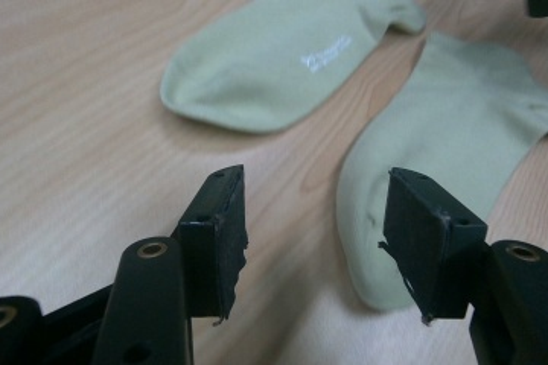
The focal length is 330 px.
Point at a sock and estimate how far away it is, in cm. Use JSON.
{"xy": [471, 113], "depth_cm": 18.3}
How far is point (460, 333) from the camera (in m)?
0.13
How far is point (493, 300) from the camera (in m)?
0.07
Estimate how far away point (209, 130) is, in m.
0.16
